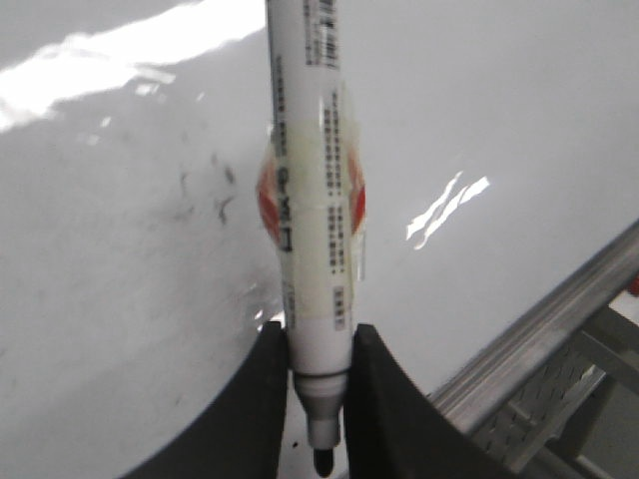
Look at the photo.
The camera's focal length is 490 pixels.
camera-to-pixel (51, 155) distance: 6 inches
pixel (81, 399) range from camera: 6 inches
depth reading for pixel (280, 49): 4 inches
measured depth of the marker at (311, 200): 4 inches
closer: pixel (591, 255) or pixel (337, 162): Pixel (337, 162)
pixel (81, 399) distance from the marker at (311, 200): 4 inches
